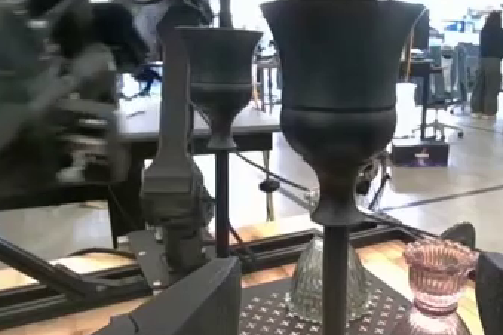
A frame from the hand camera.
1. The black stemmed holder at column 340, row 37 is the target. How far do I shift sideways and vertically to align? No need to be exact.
left: 1 cm and up: 5 cm
